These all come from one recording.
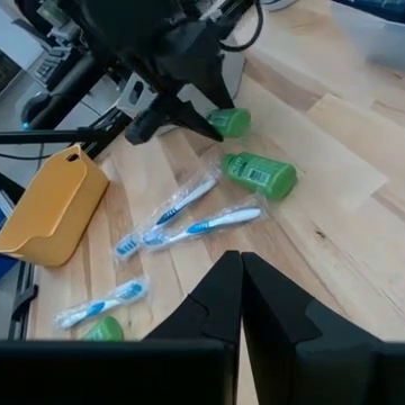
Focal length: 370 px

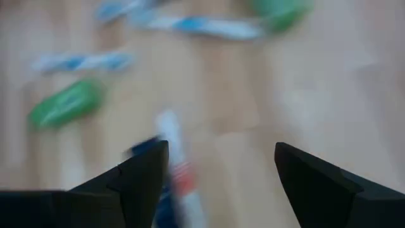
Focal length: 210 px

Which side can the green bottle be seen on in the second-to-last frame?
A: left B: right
B: right
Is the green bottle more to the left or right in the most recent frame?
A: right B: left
B: left
